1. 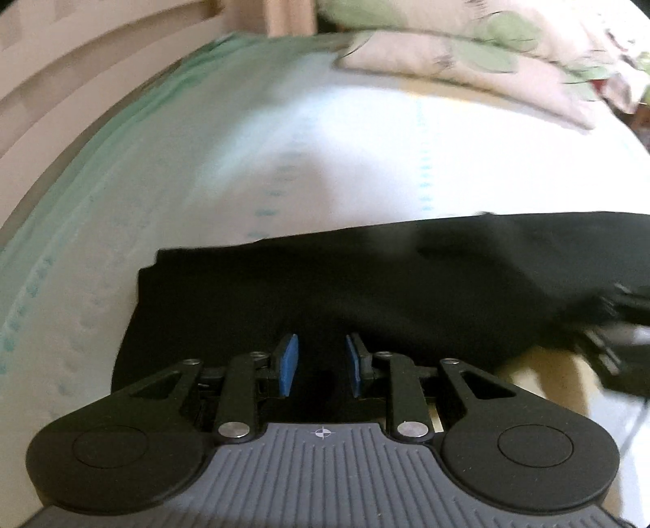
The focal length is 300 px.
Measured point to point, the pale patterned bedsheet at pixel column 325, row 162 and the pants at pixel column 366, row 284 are 189 mm apart.
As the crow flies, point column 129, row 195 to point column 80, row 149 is 190 mm.
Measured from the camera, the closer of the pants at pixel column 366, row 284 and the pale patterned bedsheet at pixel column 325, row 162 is the pants.
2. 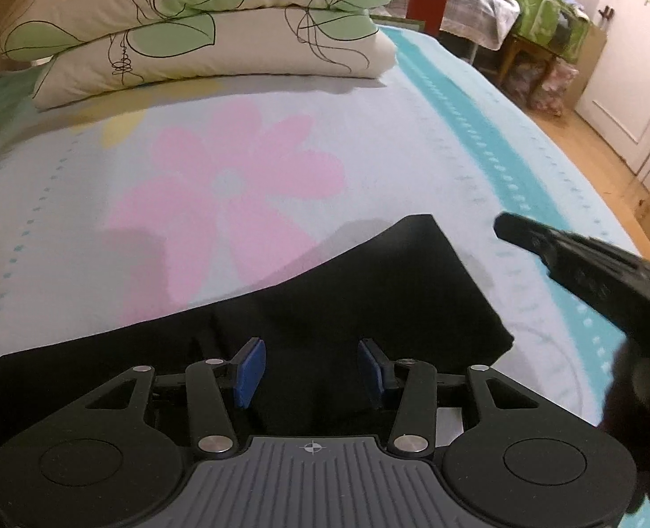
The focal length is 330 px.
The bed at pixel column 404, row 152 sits 349 mm from the camera.
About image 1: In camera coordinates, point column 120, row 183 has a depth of 325 mm.
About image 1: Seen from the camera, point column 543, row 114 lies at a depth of 428 mm.
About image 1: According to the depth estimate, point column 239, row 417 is 61 mm from the camera.
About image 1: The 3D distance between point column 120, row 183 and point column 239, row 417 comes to 385 mm.
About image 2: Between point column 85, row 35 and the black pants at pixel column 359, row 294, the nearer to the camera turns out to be the black pants at pixel column 359, row 294.
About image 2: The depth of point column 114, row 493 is 38 mm.
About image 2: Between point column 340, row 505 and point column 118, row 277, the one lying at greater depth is point column 118, row 277.
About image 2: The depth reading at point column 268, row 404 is 179 mm.
